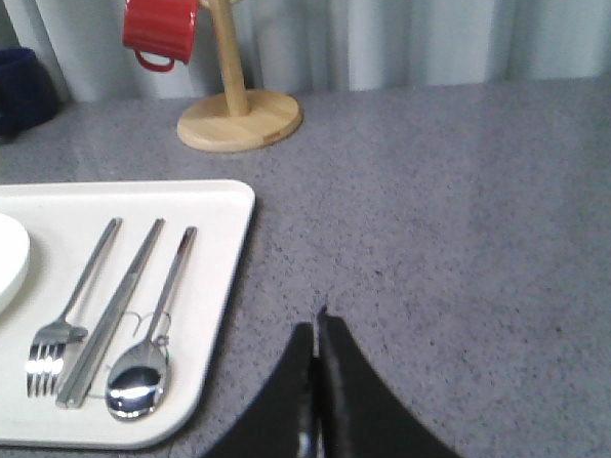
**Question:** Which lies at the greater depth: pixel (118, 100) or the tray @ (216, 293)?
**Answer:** Pixel (118, 100).

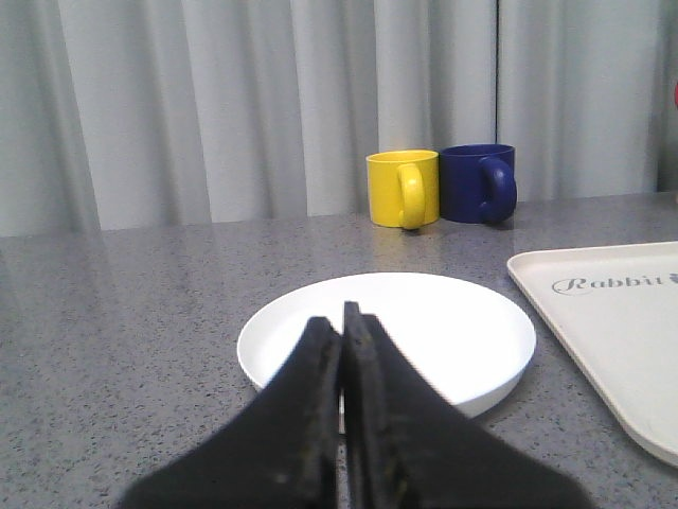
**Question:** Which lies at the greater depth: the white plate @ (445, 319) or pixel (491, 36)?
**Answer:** Pixel (491, 36).

